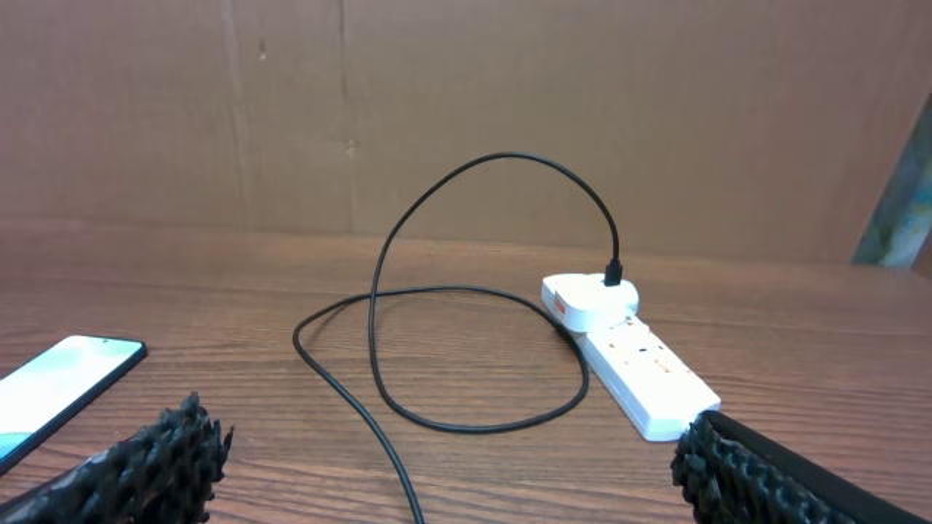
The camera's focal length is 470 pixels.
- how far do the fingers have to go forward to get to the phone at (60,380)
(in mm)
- 209 mm in the pointing direction.
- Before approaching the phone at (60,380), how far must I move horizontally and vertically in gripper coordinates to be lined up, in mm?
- Move 304 mm left and 158 mm down.
